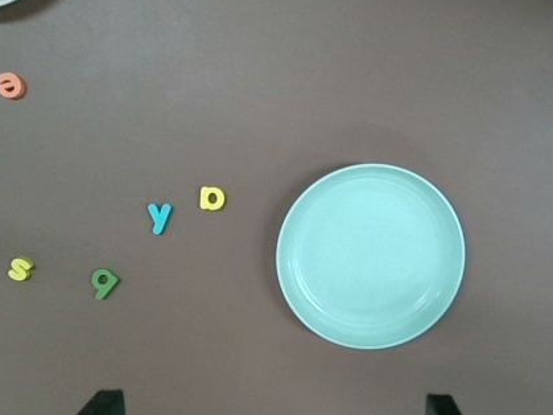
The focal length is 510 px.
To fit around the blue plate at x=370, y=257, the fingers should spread 19.8 cm.
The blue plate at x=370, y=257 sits 55.5 cm from the camera.
